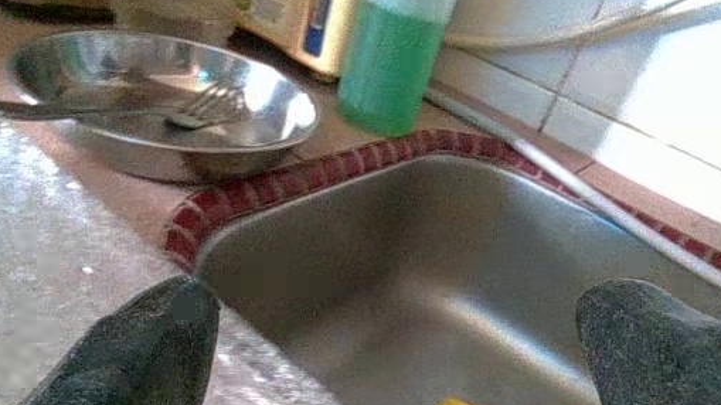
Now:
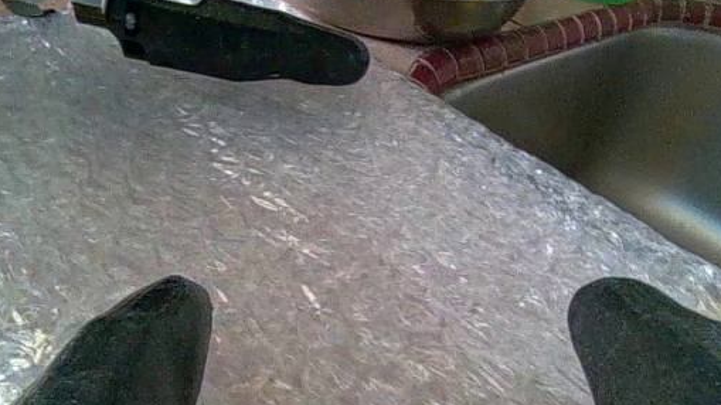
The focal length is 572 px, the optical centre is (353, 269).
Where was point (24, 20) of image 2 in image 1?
out of view
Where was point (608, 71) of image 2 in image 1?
[393, 193]
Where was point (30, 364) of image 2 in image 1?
out of view
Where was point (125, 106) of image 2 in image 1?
out of view
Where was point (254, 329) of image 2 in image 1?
out of view
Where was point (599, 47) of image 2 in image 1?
[379, 174]
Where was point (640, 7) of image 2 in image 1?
[417, 139]
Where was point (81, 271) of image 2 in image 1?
out of view
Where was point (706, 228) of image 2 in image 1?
[492, 329]
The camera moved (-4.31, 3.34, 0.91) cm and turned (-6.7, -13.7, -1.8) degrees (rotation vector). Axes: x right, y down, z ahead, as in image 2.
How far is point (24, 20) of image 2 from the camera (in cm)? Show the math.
Same point in image 1: out of view, so can't triangulate
Depth by eye ≈ 22.2 cm
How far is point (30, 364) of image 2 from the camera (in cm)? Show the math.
Same point in image 1: out of view, so can't triangulate
Depth by eye ≈ 11.2 cm
